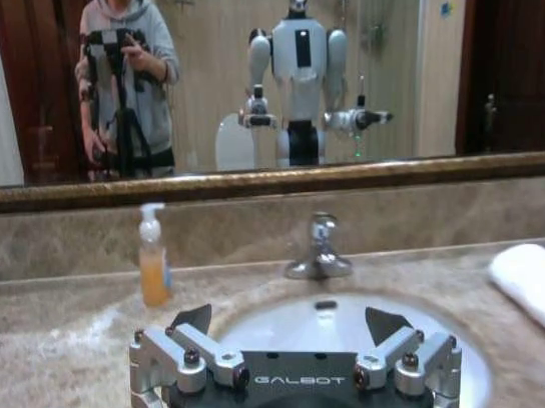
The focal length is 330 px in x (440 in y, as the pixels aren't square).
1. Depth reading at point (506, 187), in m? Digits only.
0.670
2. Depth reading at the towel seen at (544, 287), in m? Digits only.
0.457
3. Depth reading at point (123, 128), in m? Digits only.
1.078
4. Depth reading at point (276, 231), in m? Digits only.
0.656
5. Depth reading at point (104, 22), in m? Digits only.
1.054
